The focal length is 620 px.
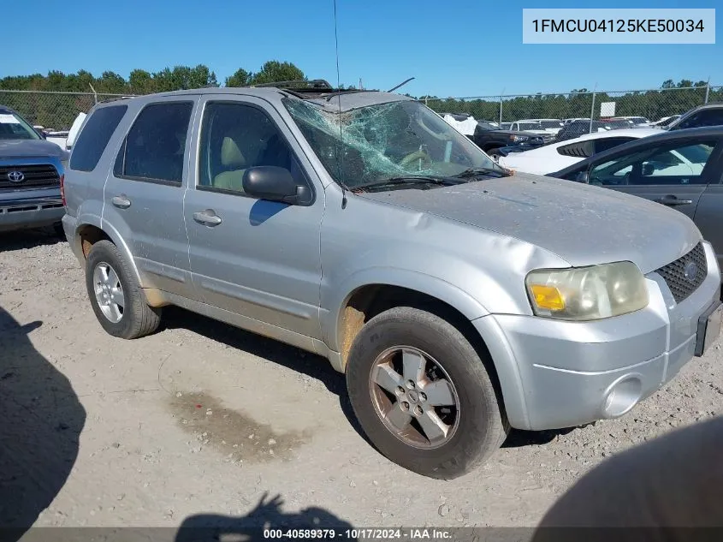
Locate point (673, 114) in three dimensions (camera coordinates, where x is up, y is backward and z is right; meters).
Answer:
(4.30, -17.03, 8.58)

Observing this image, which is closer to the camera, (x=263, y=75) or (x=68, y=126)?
(x=68, y=126)

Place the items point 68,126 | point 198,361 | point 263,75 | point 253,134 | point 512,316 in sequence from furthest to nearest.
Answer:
point 263,75 → point 68,126 → point 198,361 → point 253,134 → point 512,316

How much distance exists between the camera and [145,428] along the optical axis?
12.1 feet

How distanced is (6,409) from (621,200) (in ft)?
13.0

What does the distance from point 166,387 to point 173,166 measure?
151cm

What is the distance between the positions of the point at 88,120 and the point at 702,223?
16.6 ft

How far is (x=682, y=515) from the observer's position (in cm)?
101

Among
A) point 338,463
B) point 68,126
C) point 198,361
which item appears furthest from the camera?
point 68,126

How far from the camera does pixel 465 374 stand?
108 inches

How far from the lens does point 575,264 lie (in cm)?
259

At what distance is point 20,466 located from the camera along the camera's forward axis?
10.7ft

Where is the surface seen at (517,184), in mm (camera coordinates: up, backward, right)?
(523, -3754, 943)

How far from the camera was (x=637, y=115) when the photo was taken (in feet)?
62.3

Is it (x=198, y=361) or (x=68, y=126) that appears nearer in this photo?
(x=198, y=361)

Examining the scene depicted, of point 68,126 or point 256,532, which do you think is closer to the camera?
point 256,532

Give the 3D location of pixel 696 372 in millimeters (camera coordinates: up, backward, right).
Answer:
(-660, -4051, 2191)

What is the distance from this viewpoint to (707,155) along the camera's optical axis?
5.01m

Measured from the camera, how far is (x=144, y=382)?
4301mm

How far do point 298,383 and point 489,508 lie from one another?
1.72 meters

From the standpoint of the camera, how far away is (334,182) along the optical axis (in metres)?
3.33

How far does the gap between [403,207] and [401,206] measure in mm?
15

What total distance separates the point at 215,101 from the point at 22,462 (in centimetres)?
243
